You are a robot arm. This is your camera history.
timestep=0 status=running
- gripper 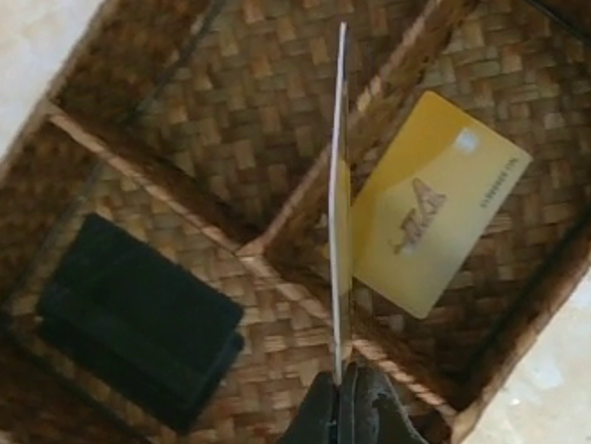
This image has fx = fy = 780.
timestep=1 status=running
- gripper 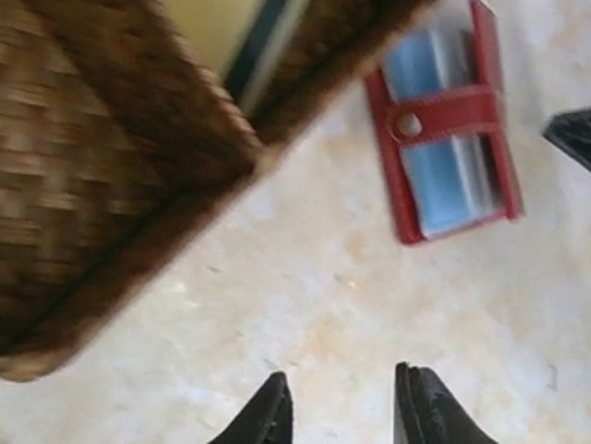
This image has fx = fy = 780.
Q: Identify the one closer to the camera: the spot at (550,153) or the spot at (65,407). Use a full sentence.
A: Checking the spot at (550,153) against the spot at (65,407), the one with less depth is the spot at (65,407).
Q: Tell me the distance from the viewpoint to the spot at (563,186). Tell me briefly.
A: The depth of the spot at (563,186) is 46.1 centimeters.
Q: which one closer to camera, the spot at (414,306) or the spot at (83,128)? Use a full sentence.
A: Out of the spot at (414,306) and the spot at (83,128), closest to the camera is the spot at (83,128).
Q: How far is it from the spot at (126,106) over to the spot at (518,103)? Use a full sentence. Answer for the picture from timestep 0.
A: Between the spot at (126,106) and the spot at (518,103), the distance is 17.0 centimeters.
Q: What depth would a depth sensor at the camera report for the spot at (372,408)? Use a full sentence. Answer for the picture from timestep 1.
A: Seen from the camera, the spot at (372,408) lies at a depth of 37.4 centimeters.
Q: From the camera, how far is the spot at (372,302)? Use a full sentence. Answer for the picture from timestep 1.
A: The camera is separated from the spot at (372,302) by 37.9 centimeters.
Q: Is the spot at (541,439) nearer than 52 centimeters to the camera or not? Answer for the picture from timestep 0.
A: Yes.
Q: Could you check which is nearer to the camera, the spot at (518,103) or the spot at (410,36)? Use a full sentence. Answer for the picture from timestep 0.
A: In the comparison between the spot at (518,103) and the spot at (410,36), the closer to the camera is the spot at (410,36).
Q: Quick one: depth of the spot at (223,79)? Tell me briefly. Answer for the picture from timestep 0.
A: The depth of the spot at (223,79) is 35.4 centimeters.
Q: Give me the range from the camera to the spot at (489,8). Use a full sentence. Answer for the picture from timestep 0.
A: The range from the camera to the spot at (489,8) is 33.5 centimeters.
